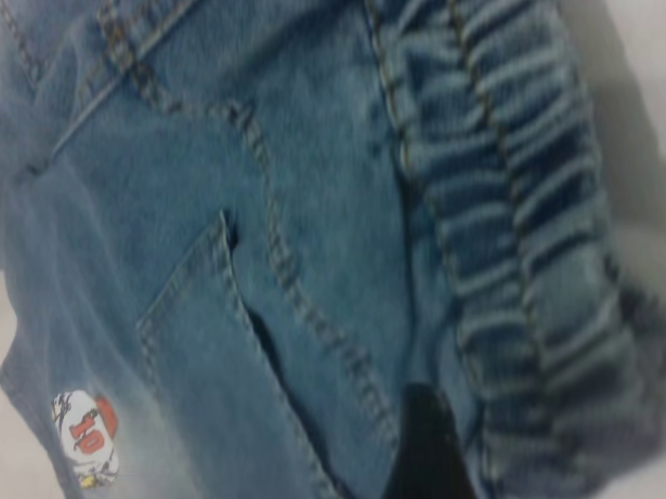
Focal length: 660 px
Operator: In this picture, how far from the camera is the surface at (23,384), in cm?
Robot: 44.9 cm
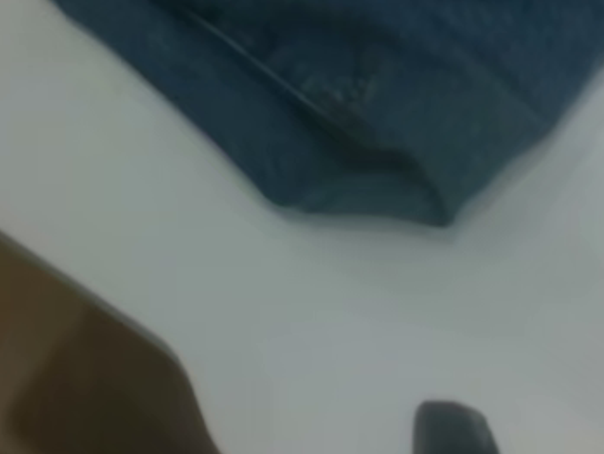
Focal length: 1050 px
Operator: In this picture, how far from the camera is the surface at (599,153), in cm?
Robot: 45.4 cm
